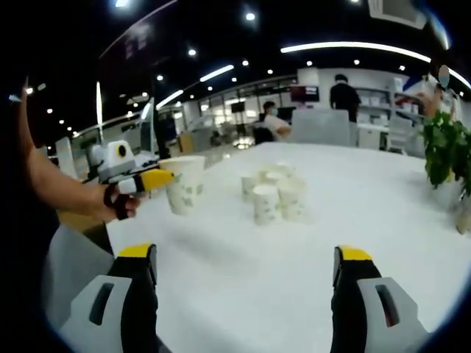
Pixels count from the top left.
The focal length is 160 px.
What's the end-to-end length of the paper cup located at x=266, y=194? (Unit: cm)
8.7 cm.

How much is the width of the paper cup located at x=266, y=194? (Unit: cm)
Close to 5.2 cm.

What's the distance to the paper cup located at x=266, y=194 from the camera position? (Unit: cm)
31.4 cm from the camera.

